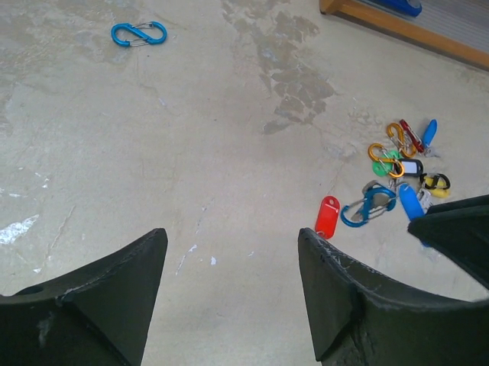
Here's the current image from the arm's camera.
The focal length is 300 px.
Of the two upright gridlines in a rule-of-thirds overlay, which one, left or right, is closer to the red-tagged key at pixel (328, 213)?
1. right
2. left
1. right
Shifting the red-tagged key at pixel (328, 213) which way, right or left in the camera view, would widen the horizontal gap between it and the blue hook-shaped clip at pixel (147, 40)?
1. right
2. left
1. right
